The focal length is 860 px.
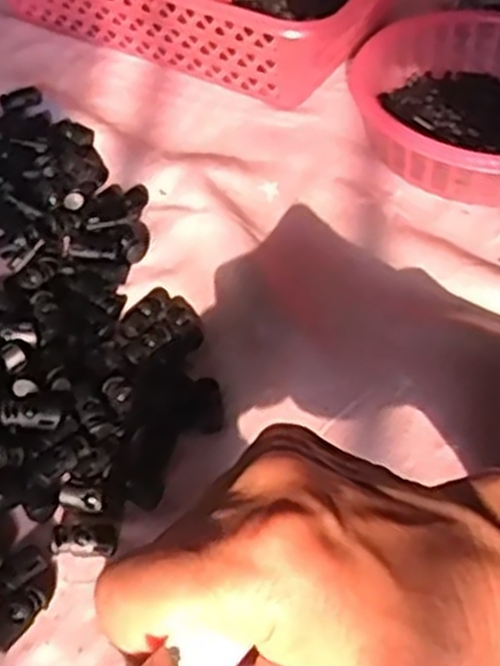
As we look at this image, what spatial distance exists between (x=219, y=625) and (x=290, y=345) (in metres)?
0.248

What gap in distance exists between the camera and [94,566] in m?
0.358

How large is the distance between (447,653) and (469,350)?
0.245 m

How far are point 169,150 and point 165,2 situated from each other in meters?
0.098

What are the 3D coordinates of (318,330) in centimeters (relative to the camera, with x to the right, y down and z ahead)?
(3.5, -0.1, 45.1)

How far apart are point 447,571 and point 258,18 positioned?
393 millimetres

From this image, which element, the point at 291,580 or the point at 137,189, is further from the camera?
the point at 137,189

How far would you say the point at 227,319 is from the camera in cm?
45.1

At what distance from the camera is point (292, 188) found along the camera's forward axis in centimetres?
52.6

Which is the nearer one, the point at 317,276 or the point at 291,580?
the point at 291,580

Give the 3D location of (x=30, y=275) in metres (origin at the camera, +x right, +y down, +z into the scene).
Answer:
(-0.120, -0.031, 0.462)

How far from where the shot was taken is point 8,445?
1.228 feet

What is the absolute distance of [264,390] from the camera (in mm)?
420

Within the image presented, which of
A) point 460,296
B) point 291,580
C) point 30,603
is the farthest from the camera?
point 460,296

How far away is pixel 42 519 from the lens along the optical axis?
37.0cm

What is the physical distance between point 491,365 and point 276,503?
0.258 m

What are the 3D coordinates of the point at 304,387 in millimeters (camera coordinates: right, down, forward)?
(27, 28, 425)

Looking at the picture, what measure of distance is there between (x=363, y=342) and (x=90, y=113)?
256mm

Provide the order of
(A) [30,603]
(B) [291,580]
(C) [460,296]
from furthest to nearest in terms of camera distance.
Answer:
(C) [460,296], (A) [30,603], (B) [291,580]

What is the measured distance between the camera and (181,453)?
397 mm

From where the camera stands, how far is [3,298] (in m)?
0.443

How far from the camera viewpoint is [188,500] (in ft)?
1.260
